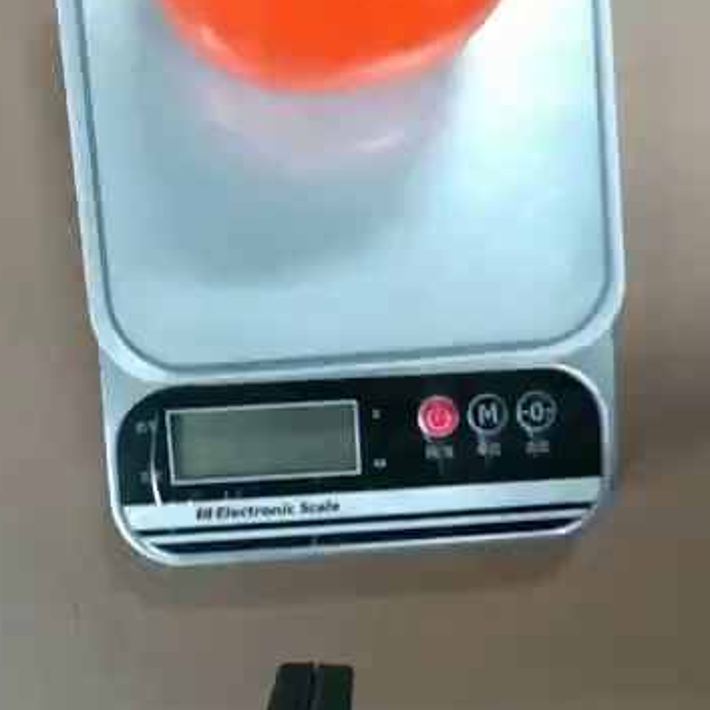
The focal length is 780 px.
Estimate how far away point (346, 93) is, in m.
0.205
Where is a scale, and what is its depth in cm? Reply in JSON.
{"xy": [346, 242], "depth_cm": 20.8}
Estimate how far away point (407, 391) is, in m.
0.227
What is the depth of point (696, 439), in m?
0.256
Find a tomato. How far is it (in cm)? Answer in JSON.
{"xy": [326, 11], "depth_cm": 15.5}
